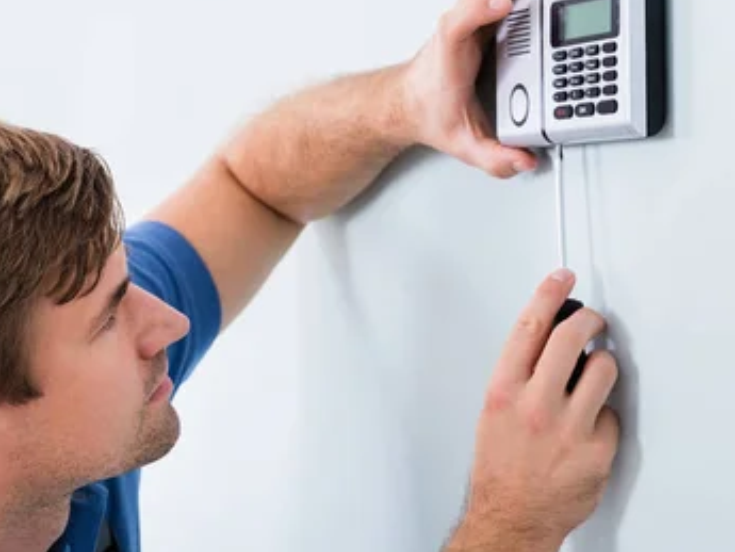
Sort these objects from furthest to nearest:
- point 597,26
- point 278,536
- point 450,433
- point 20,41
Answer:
1. point 20,41
2. point 278,536
3. point 450,433
4. point 597,26

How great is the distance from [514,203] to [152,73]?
1.65ft

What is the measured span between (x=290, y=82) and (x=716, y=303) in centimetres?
48

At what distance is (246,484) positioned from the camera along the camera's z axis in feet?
3.76

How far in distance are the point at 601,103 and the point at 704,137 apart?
76 millimetres

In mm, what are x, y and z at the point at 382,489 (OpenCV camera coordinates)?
(14, 200, 999)

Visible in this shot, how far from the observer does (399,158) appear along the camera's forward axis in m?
0.96

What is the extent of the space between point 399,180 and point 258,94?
20 centimetres

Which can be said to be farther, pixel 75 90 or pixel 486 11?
pixel 75 90

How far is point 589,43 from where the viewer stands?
749 millimetres

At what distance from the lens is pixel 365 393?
100cm

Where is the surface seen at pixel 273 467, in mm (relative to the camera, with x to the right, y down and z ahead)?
(-97, 199, 1108)

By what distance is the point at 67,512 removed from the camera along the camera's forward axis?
96 cm

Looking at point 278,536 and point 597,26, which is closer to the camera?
point 597,26

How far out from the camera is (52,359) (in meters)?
0.84

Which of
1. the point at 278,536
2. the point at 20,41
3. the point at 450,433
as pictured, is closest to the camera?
the point at 450,433

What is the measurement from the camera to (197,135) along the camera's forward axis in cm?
114

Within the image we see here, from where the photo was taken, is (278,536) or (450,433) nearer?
(450,433)

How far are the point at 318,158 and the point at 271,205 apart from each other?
0.36 feet

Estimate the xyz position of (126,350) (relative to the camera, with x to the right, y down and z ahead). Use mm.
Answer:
(-200, 62, 885)

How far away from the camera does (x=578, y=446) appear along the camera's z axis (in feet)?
2.56

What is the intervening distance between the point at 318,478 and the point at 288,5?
47cm

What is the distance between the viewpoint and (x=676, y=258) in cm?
76
